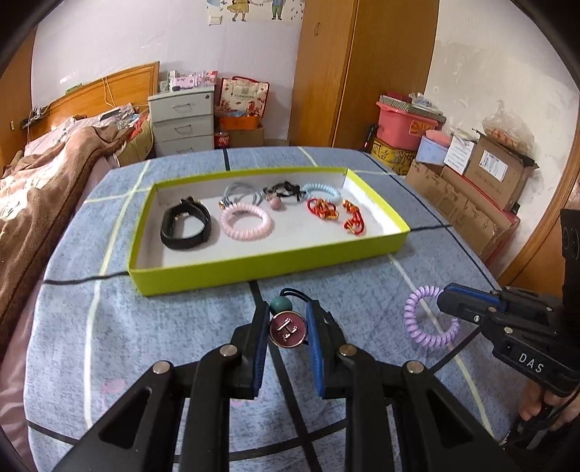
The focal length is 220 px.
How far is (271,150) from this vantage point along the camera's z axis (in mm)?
404

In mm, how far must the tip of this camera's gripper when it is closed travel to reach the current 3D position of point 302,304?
52

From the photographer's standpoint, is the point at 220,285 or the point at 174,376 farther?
the point at 220,285

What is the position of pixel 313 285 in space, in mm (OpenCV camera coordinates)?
(23, 32, 195)

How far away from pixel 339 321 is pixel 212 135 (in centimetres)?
136.2

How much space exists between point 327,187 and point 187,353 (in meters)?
0.272

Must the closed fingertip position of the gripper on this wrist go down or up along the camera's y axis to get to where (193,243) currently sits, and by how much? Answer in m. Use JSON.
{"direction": "up", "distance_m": 0.041}

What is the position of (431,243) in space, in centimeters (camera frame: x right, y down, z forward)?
(19.8, -0.8, 26.0)

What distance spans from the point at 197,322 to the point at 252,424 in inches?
3.44

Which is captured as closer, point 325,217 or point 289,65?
point 325,217

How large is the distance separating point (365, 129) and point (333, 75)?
33.9cm

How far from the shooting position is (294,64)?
130.1cm

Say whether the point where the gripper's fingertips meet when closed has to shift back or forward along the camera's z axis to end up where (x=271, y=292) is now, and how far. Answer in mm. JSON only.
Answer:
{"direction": "forward", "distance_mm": 56}

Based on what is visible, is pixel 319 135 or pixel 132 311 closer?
pixel 132 311

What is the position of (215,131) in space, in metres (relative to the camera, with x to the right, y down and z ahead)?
(-0.487, -0.810, 1.324)

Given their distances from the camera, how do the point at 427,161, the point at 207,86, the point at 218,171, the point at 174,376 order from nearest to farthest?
the point at 174,376 < the point at 218,171 < the point at 427,161 < the point at 207,86

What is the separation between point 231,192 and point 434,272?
273 millimetres

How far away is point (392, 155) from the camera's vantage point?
967mm

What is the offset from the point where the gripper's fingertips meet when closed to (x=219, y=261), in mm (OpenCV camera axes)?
(-50, -26, 30)

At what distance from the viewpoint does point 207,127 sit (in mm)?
1140

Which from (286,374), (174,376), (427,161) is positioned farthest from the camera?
(427,161)

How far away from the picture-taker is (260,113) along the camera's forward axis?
141.6 cm

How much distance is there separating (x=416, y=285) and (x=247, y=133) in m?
1.587

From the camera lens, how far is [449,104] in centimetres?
75.7

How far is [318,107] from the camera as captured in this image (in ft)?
3.612

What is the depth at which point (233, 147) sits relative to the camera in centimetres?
149.2

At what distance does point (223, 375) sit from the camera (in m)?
0.067
